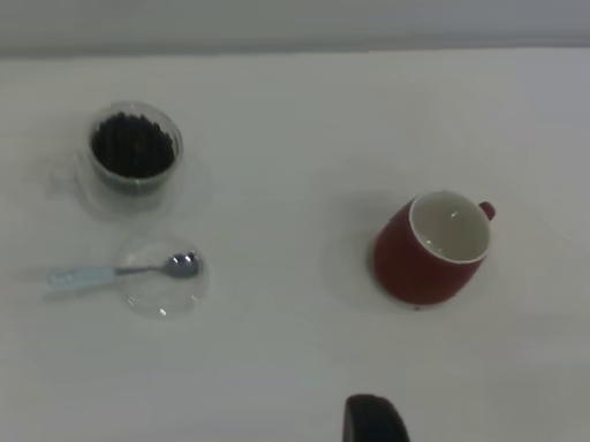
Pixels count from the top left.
Question: If a curtain were drawn across the photo starting from the left edge, would the rounded dark-red ceramic mug be hidden before the centre is?
Answer: no

Question: Where would the rounded dark-red ceramic mug land, bottom or top, once the image is given a quarter-turn counterclockwise?
Answer: top

